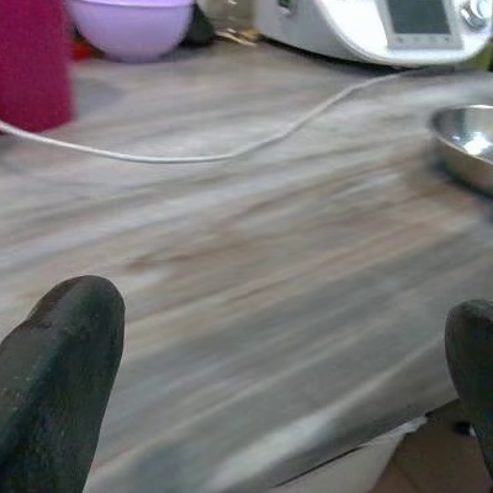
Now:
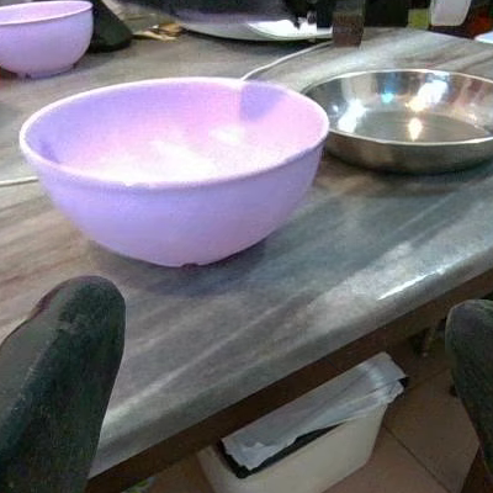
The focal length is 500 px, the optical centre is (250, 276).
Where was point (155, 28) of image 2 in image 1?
[234, 32]
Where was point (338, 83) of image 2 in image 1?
[461, 113]
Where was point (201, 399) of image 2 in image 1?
[412, 403]
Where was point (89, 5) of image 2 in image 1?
[189, 0]
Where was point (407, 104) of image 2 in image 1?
out of view
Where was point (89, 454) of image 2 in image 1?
on the gripper
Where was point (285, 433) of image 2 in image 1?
hidden
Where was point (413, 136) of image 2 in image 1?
out of view
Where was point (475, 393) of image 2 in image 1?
on the gripper
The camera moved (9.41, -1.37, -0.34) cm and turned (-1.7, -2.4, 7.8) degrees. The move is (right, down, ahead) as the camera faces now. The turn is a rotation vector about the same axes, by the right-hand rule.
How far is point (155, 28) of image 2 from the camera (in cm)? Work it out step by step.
Match in image 1: (234, 32)
Lens distortion: small
Without the rotation = (234, 32) rotated by (1.7, 2.4, -7.8) degrees = (220, 17)
Shift in x = 220 - 155 = 65 px
Pixels from centre = 220 - 250 = -30 px
Depth = (focal length * move right - pixels from centre * move ahead) / shift = (500 * 9.41 - (-30) * (-0.34)) / 65 = (4705 - 10.2) / 65 = 4694.8 / 65 = 72.2 cm
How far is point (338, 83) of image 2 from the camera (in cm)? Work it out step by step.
Match in image 1: (461, 113)
Lens distortion: small
Without the rotation = (461, 113) rotated by (1.7, 2.4, -7.8) degrees = (463, 64)
Shift in x = 463 - 338 = 125 px
Pixels from centre = 463 - 250 = 213 px
Depth = (focal length * move right - pixels from centre * move ahead) / shift = (500 * 9.41 - 213 * (-0.34)) / 125 = (4705 - (-72.42)) / 125 = 4777.42 / 125 = 38.2 cm
